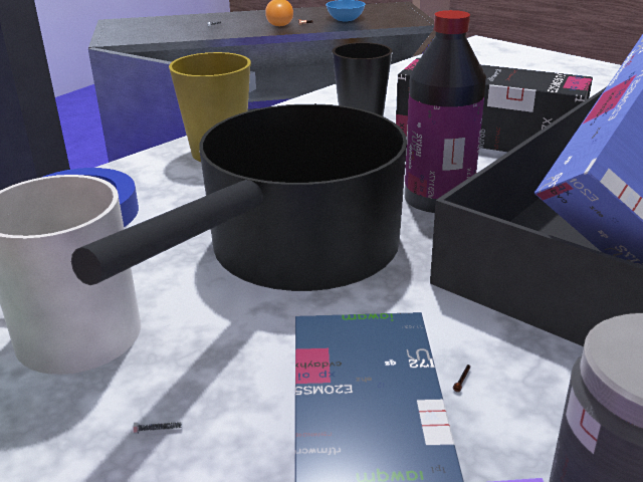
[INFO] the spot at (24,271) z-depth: 449 millimetres
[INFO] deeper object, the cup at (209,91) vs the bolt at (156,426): the cup
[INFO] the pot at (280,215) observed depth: 537 millimetres
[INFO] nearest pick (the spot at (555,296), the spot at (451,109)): the spot at (555,296)
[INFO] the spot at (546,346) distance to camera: 507 millimetres
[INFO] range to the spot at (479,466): 416 millimetres
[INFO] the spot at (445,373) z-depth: 486 millimetres
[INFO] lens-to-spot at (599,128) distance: 484 millimetres
